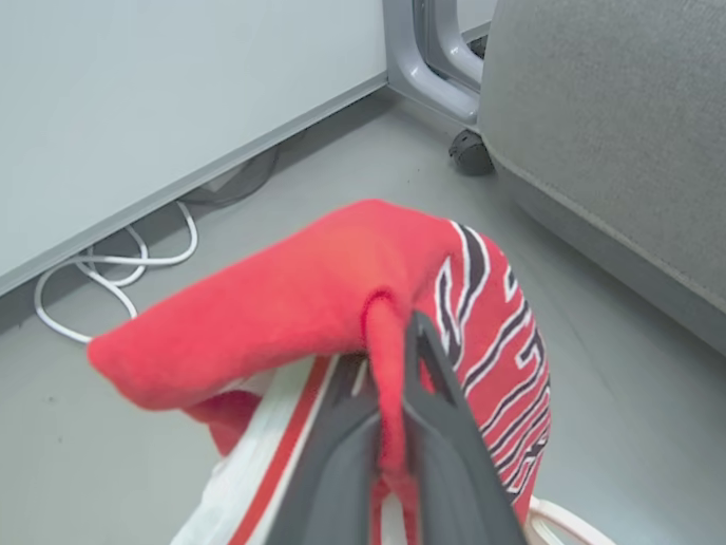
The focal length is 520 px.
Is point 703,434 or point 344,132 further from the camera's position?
point 344,132

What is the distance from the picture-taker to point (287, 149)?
2.506 feet

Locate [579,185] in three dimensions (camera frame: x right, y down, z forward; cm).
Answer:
(19.0, -7.7, 44.1)

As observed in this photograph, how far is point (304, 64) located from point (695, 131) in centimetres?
44.6

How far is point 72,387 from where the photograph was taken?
1.797 feet

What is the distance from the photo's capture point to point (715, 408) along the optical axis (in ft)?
1.48

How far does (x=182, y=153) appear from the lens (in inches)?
23.57

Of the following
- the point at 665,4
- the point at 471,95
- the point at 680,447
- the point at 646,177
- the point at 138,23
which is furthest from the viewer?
the point at 471,95

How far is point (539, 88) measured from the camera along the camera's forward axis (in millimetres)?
429

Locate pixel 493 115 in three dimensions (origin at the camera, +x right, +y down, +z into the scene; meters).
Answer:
(0.128, -0.153, 0.501)

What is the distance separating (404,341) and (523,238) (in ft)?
1.83

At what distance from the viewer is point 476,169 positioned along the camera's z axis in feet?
2.24

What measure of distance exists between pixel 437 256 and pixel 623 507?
0.42m

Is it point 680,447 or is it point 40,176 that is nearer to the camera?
point 680,447

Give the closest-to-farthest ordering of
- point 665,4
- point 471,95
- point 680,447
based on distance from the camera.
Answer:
point 665,4
point 680,447
point 471,95

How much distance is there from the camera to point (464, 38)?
0.77m

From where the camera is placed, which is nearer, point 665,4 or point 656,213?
point 665,4

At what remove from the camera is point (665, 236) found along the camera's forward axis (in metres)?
0.39

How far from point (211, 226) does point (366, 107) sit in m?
0.31

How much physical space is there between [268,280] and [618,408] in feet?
1.55

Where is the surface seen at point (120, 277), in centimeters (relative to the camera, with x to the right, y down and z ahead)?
(-28.4, 0.6, 63.4)

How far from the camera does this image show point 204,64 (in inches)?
21.80

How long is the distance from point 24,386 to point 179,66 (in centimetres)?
36.7
